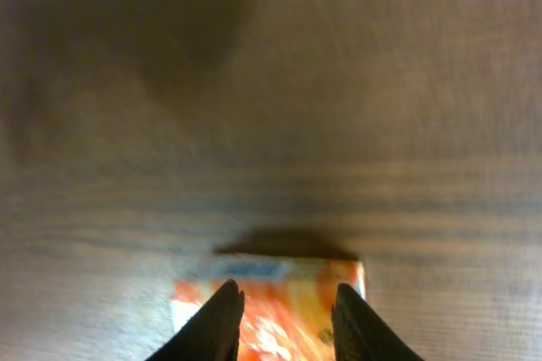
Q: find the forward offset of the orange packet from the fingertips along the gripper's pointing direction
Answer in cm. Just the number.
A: 1.6
